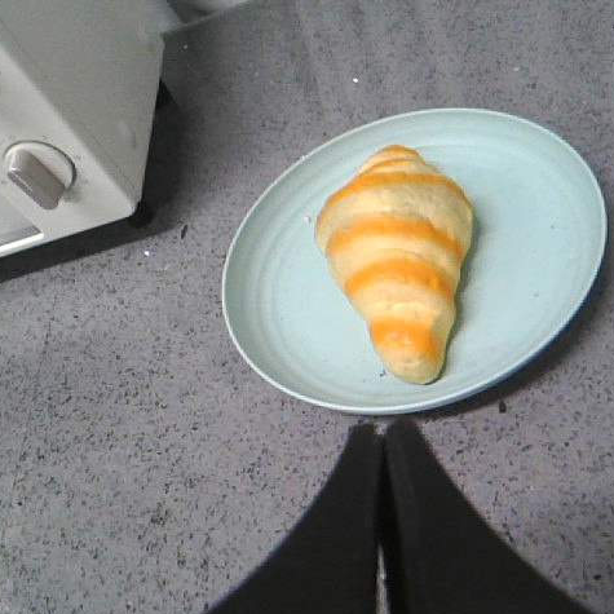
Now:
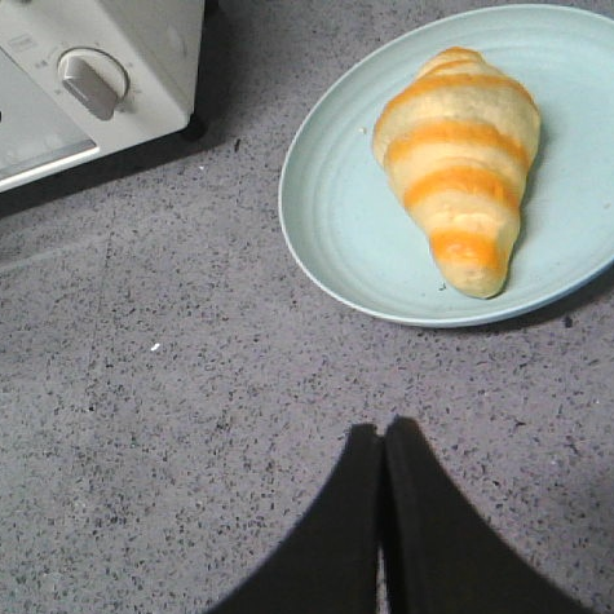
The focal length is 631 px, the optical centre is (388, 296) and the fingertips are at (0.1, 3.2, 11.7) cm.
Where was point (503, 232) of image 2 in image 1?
[439, 320]
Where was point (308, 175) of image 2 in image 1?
[253, 261]
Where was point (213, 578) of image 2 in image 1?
out of view
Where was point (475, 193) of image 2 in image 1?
[411, 283]
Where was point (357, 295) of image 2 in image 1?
[298, 382]
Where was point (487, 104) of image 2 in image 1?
[422, 200]
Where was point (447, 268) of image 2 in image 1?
[386, 355]
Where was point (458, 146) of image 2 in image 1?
[395, 239]
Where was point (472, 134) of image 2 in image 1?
[407, 228]
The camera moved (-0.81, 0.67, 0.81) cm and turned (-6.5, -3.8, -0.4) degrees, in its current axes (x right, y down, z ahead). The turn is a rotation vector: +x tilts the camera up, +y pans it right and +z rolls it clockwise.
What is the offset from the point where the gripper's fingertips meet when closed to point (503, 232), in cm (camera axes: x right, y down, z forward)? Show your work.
Match in image 1: (439, 320)
Lens distortion: small
Without the rotation = (439, 320) rotated by (6.5, 3.8, 0.4) degrees = (482, 249)
Shift in x = 482 - 503 = -21 px
Pixels from centre = 482 - 388 = 94 px
Depth = (focal length * move right - pixels from centre * move ahead) / shift = (631 * (-0.81) - 94 * 0.81) / (-21) = (-511.11 - 76.14) / (-21) = -587.25 / (-21) = 28.0 cm
Right of the camera = (x - centre x) * depth / focal length = (503 - 388) * 28.0 / 631 = 5.1 cm
Down from the camera = (y - centre y) * depth / focal length = (232 - 296) * 28.0 / 631 = -2.8 cm
Offset = (right, down, depth) - fingertips = (5.1, -2.8, 28.0) - (0.1, 3.2, 11.7) = (5.0, -6.0, 16.3) cm
Would closing now pinch that exact spot? no
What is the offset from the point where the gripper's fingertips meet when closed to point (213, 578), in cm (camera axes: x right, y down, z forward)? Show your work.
Match in image 1: out of view, so can't triangulate
Depth by eye: about 26.5 cm
Right of the camera: about -7.3 cm
Down from the camera: about 11.7 cm
Offset = (right, down, depth) - fingertips = (-7.3, 11.7, 26.5) - (0.1, 3.2, 11.7) = (-7.4, 8.5, 14.8) cm
Would closing now pinch that exact spot? no
